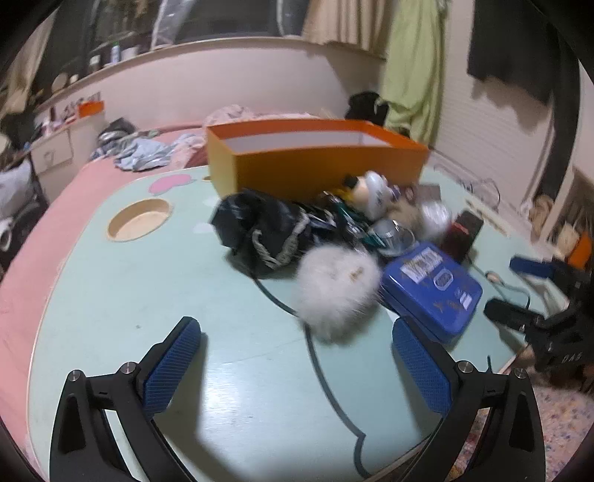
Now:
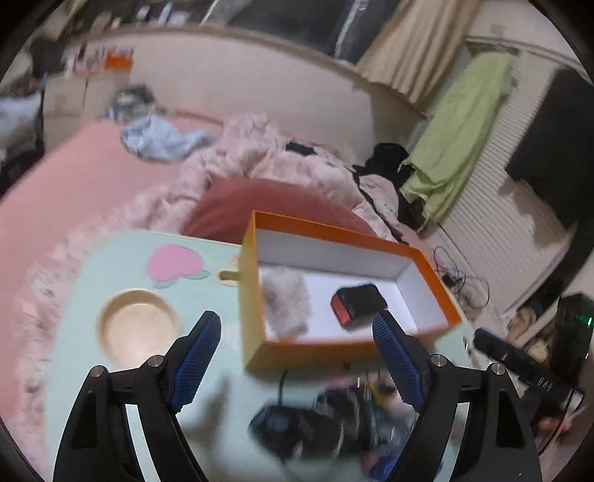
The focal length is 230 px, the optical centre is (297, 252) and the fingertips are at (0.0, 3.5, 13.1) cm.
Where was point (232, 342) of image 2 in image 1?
[211, 205]
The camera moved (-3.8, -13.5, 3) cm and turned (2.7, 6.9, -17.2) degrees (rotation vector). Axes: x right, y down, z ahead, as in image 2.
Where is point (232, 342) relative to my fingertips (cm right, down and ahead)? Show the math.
Same point in image 1: (211, 205)
Lens distortion: too large to triangulate
Depth: about 17.0 cm
Right of the camera: about -5.3 cm
Down from the camera: about 7.2 cm
Offset = (right, down, depth) - fingertips = (-5.3, 7.2, 17.0) - (0.0, 3.5, 13.1) = (-5.3, 3.7, 3.9) cm
Between the fingers? no
